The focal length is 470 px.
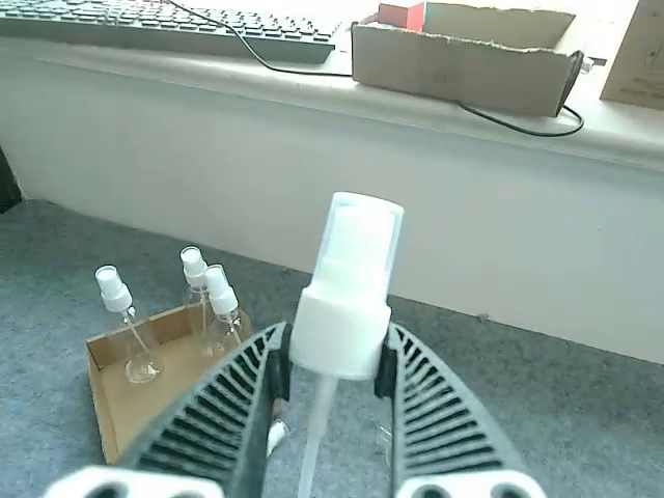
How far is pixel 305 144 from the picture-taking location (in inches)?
20.09

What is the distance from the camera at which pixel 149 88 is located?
1.765ft

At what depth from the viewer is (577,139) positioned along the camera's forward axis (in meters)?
0.383

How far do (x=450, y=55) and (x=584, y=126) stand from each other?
12.5 centimetres

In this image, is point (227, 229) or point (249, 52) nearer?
point (249, 52)

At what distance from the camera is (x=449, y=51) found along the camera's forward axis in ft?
1.240

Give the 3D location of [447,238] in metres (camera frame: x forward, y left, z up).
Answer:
(0.517, -0.115, 0.013)

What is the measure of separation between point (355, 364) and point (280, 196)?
467 mm

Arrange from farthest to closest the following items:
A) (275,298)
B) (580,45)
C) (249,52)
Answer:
(275,298) → (249,52) → (580,45)

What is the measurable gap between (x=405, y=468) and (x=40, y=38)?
64.8 cm

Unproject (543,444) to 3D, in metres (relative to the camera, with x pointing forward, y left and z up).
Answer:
(0.455, -0.193, -0.189)

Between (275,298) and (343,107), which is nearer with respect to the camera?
(343,107)

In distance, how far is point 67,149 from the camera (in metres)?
0.649

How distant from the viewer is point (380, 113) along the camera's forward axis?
423 mm

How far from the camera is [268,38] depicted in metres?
0.462

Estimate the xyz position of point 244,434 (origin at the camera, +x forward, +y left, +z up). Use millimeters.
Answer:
(88, 19, -35)

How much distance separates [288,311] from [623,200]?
0.381 m

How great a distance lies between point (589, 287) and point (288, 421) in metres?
0.340

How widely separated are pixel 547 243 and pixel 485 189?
0.086 meters

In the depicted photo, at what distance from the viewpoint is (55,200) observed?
73.0 cm

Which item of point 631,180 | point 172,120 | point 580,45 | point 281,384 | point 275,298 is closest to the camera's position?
point 281,384

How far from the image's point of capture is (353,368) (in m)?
0.114

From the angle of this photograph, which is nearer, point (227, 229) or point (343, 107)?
point (343, 107)
